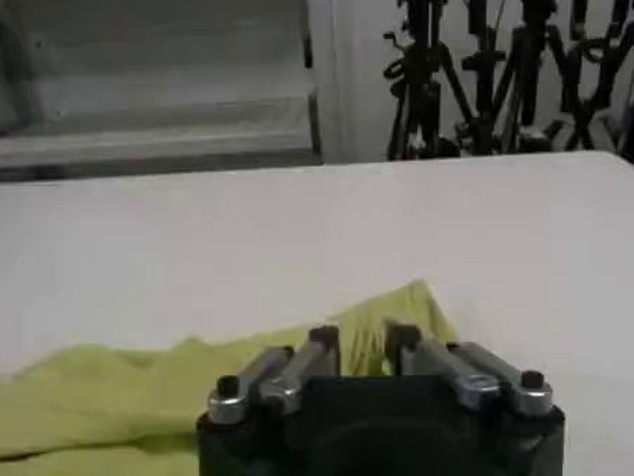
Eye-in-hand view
Operator: How far does the surface at [559, 394] lie from the point of view of this shot? Roughly is fine. Spell it out.
Robot: Twenty-three centimetres.
Operator: Give the depth of the surface at [171, 198] relative to the camera. Roughly is fine. Spell it out.
Robot: Fifty-five centimetres.
Operator: Is the surface at [584, 133] at a shallower depth than the surface at [168, 434]? Write 1 for yes and 0 for no.
Robot: 0
Operator: Which is further into the scene, the surface at [123, 363] or the surface at [111, 88]?
Robot: The surface at [111, 88].
Operator: Using depth, how far is the surface at [559, 394] from the surface at [111, 88]? Roughly is fine. Spell it out.
Robot: One hundred fifty-one centimetres.
Operator: What's the depth to the surface at [268, 252]? Roughly is fine. Spell it out.
Robot: Forty centimetres.
